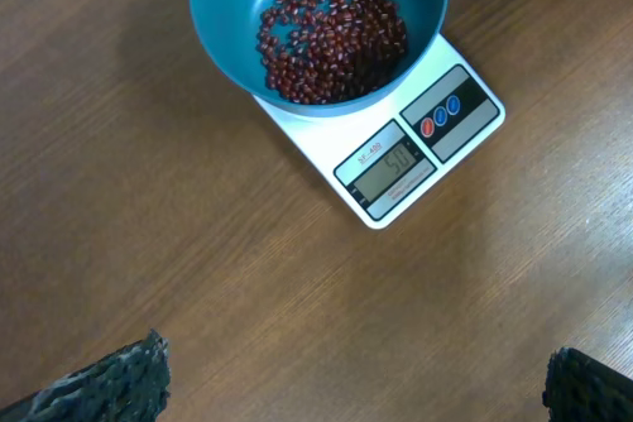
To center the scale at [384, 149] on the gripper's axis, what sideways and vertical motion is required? Shift 1.6 cm right and 2.3 cm down.
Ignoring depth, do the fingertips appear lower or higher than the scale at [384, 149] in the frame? In the frame, the fingertips appear lower than the scale at [384, 149].
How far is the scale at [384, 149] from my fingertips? The scale is 25.8 cm away.
